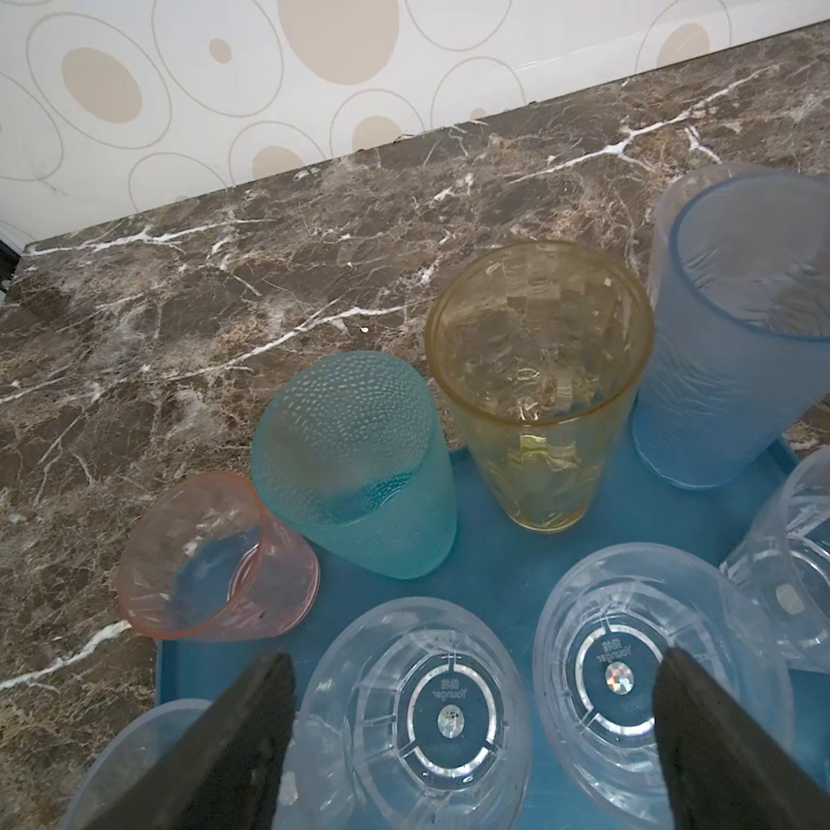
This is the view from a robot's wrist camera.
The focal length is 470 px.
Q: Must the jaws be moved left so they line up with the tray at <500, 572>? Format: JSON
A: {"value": false}
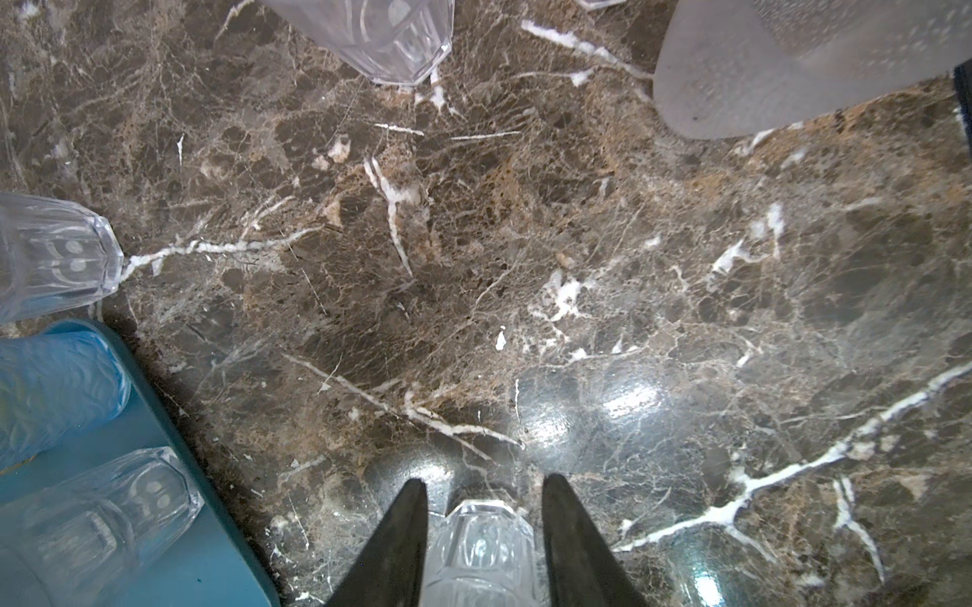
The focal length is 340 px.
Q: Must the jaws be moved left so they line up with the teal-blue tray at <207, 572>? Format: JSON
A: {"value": true}
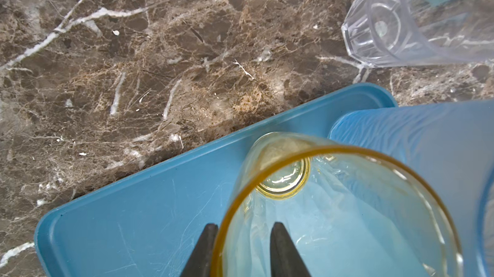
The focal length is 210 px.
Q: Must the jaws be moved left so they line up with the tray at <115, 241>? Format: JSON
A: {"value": true}
